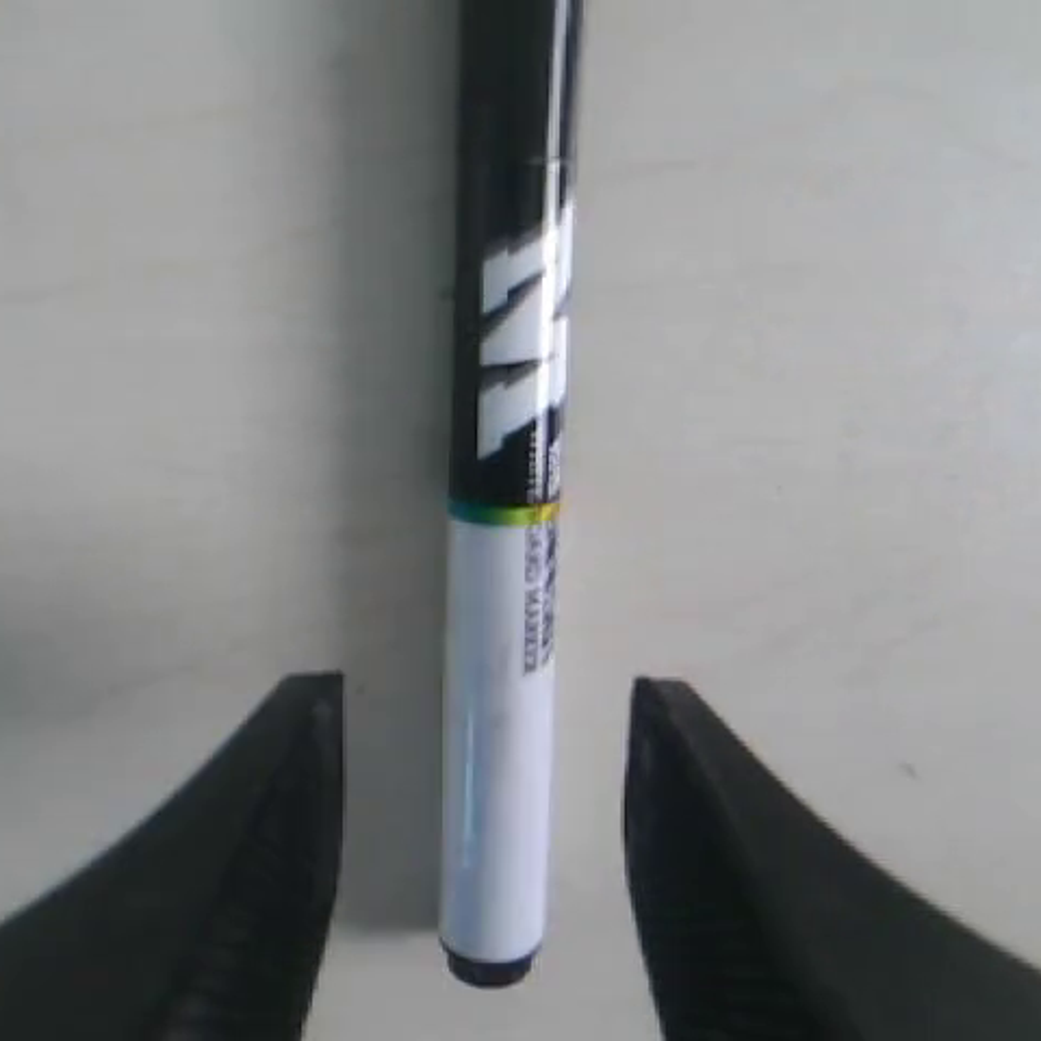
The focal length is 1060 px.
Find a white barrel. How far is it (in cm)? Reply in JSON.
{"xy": [499, 762], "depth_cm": 14.0}
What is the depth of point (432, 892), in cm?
15.9
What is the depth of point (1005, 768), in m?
0.17
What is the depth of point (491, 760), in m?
0.14
